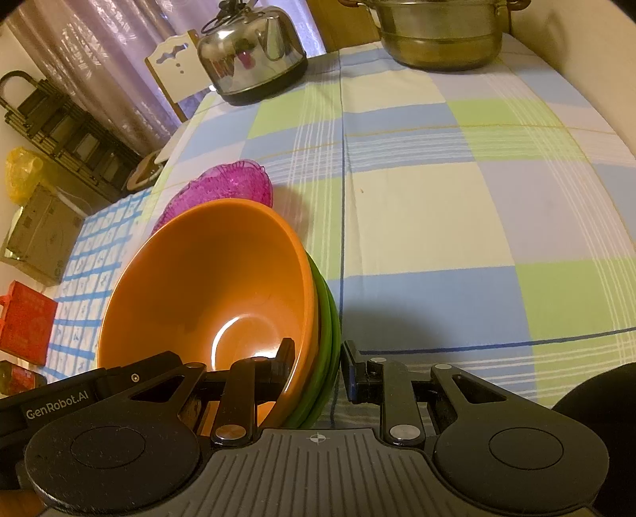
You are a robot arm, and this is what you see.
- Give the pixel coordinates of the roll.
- The camera can't see the roll from here.
- Locate the pink plates with one point.
- x=234, y=185
- the orange bowl at x=206, y=286 further than 30 centimetres from cam
(yes/no)
- no
- dist point x=117, y=104 to point x=508, y=289? Use a full sentence.
- The real-world distance between point x=117, y=104 and point x=508, y=289 is approximately 230.5 centimetres.
- Identify the one closer to the camera: the kettle or point x=364, y=180. Use a full sentence.
- In this photo, of the kettle and point x=364, y=180, the one closer to the camera is point x=364, y=180.
